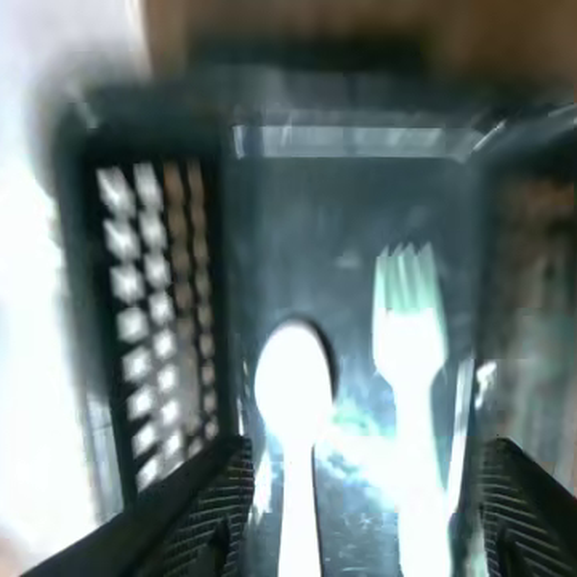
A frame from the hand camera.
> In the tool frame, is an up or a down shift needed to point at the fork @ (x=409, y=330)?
To aim directly at the fork @ (x=409, y=330), the end effector must shift, in its own frame, down.
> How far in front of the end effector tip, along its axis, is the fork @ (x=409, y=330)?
Ignoring sideways offset, the fork @ (x=409, y=330) is ahead of the fingertips along the gripper's pointing direction by 4.8 inches.
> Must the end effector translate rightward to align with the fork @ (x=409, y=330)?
Yes.
